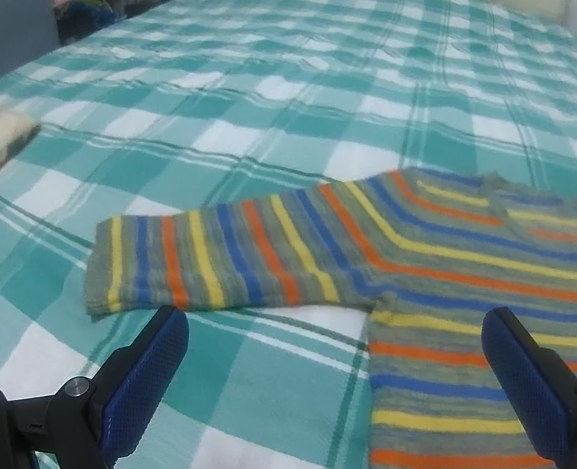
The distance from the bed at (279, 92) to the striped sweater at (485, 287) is 40.4 centimeters.
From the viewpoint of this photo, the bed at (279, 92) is 51.7 centimeters away.
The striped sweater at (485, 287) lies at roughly 25.9 centimeters from the camera.
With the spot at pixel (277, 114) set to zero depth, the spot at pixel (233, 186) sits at -11.6 centimeters.
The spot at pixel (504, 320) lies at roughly 9.2 centimeters from the camera.
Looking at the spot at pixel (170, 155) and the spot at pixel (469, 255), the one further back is the spot at pixel (170, 155).
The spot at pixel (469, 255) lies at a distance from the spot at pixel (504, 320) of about 21.2 centimeters.
